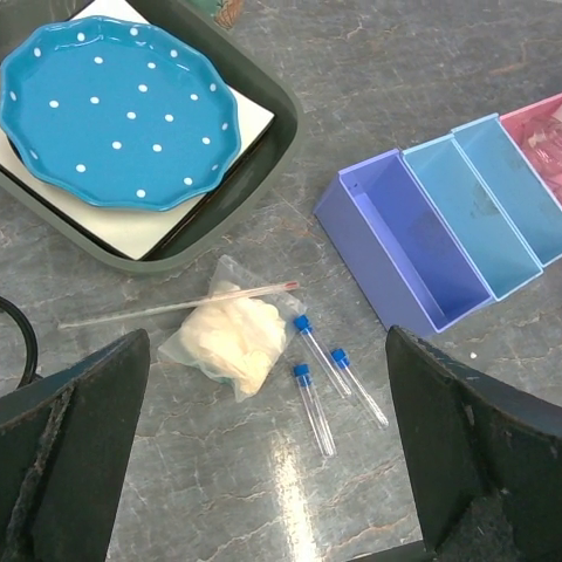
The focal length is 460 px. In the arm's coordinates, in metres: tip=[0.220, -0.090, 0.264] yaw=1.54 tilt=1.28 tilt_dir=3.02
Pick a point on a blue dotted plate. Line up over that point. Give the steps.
Blue dotted plate: pixel (116, 114)
Going straight down, the gripper lands at: (187, 419)
Offset right in the image ≈ -0.084 m
Offset up in the image ≈ 0.248 m
Image right, in the arm's axes = (cos(yaw), sin(yaw)) = (cos(1.54), sin(1.54)) = (0.031, 1.000)
Image up, in the arm's axes = (-sin(yaw), cos(yaw)) = (-1.000, 0.031)
Move = offset right × image right + offset up × image up = -0.084 × (0.031, 1.000) + 0.248 × (-1.000, 0.031) = (-0.251, -0.076) m
New position = tip + move = (0.220, -0.090) + (-0.251, -0.076) = (-0.031, -0.166) m
Distance to move = √((-0.251)² + (-0.076)²) = 0.262 m
Lined up already (within 0.02 m)? 0.262 ≥ 0.02, so no
